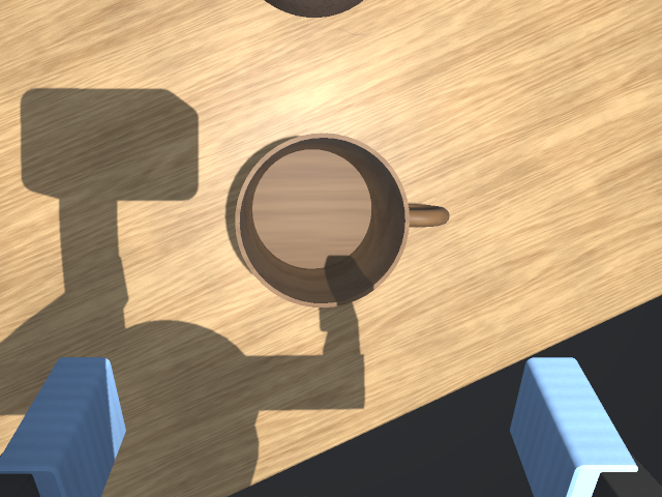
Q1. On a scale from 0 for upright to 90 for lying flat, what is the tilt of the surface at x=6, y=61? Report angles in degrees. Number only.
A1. 90

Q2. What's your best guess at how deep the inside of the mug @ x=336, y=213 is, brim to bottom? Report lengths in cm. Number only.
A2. 7.7

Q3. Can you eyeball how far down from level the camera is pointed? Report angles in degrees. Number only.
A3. 79

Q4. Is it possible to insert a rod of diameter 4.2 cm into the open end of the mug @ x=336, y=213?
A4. yes

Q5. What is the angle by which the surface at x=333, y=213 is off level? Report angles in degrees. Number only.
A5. 0

